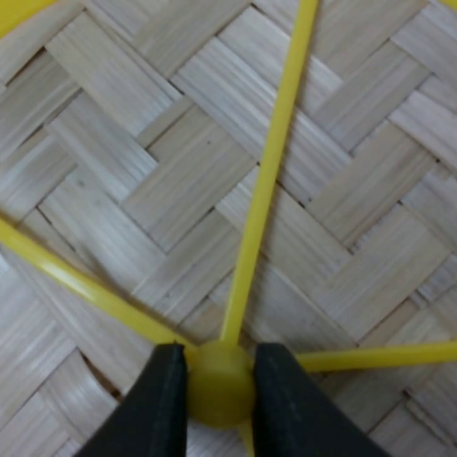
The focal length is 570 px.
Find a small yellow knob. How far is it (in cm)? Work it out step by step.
Location: (219, 376)
Opposite edges: (221, 343), (221, 428)
Size in pixels = 428 - 343 = 85 px
Actual size: about 1.6 cm
Distance = focal length * actual size / size in pixels = 570 * 1.6 / 85 = 10.7 cm
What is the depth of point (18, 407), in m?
0.126
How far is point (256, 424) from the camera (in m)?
0.113
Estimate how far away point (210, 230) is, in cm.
13.1
